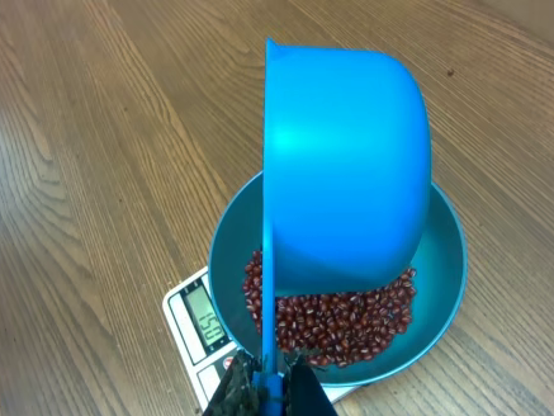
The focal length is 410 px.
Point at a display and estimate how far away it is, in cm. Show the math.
Position in the image: (202, 308)
Opposite edges: (193, 290), (215, 340)
Size in pixels = √((215 − 193)² + (340 − 290)²) = 55 px
Physical size ≈ 4.9 cm
Distance = focal length × physical size ÷ size in pixels = 410 × 4.9 ÷ 55 = 36.5 cm
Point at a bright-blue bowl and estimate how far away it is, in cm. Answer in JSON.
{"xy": [441, 254], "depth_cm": 27.9}
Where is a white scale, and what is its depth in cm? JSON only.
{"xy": [207, 348], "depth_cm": 34.6}
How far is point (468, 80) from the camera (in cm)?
43.5
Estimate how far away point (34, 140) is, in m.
0.54
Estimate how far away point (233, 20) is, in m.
0.56
